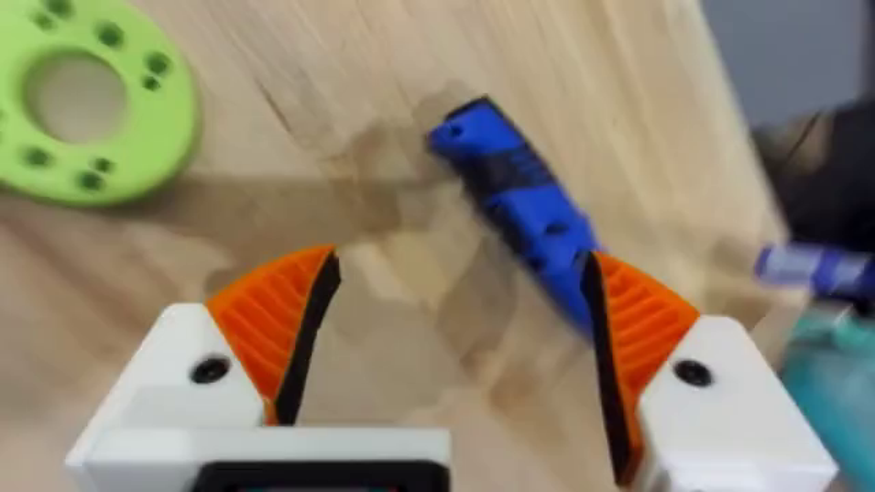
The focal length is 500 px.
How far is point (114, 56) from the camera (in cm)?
21.1
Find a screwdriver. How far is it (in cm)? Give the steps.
Position in the image: (517, 205)
Opposite edges: (502, 236), (562, 187)
Span in the image = sqrt((562 - 502)^2 + (236 - 187)^2) = 77 px
True span ≈ 4.6 cm
Depth = focal length * true span / span in the image = 500 * 4.6 / 77 = 29.9 cm
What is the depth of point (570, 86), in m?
0.344
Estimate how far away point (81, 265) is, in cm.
22.9
